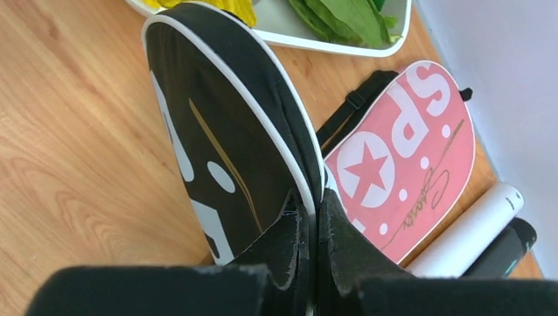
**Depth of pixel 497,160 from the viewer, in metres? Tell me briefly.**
Pixel 497,160 sits 0.709 m from the camera.

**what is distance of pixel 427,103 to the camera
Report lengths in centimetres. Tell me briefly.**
Pixel 427,103 has a depth from the camera of 55.7 cm.

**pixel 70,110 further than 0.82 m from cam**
No.

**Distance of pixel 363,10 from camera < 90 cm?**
Yes.

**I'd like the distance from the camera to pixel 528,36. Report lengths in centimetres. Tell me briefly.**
The distance from the camera to pixel 528,36 is 51.5 cm.

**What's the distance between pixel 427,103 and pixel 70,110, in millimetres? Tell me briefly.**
A straight line from pixel 427,103 to pixel 70,110 would be 460 mm long.

